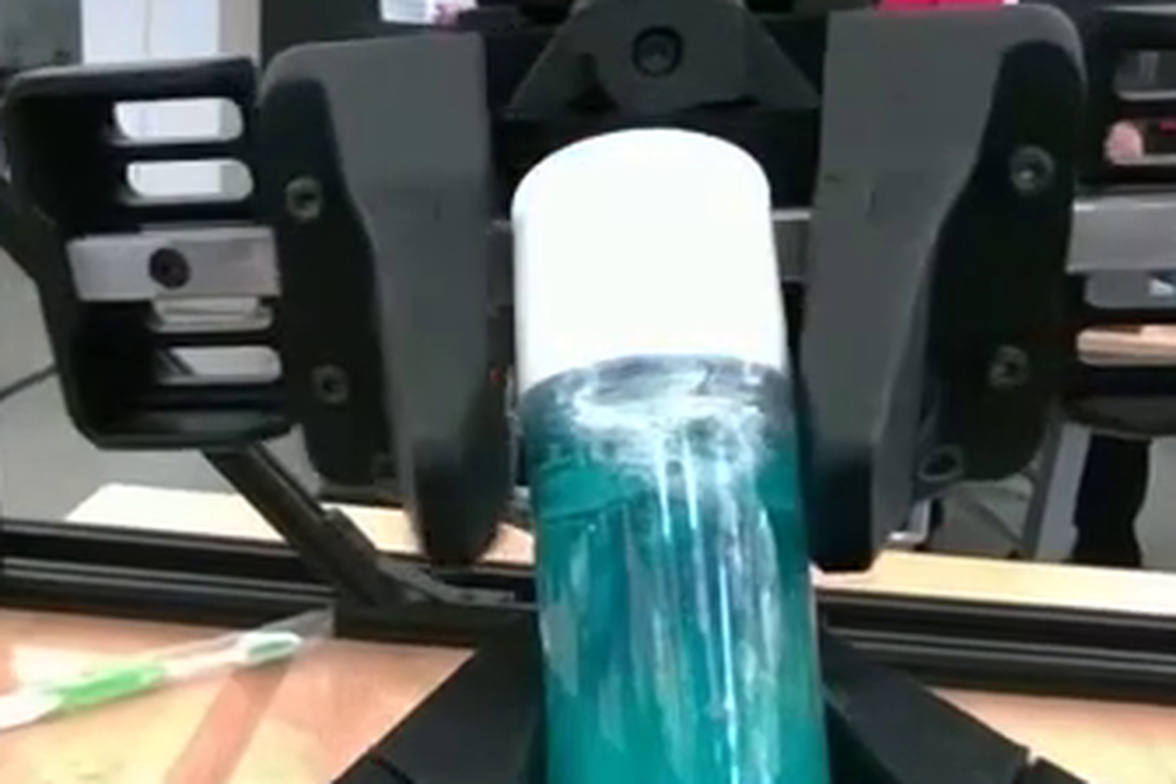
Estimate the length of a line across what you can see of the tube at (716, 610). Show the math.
True span ≈ 2.0 cm
Edge pixels: (540, 625), (812, 602)
Apparent span = √((812 − 540)² + (625 − 602)²) = 273 px
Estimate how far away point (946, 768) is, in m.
0.072
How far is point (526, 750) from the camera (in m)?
0.076
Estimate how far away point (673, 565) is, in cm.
8.1
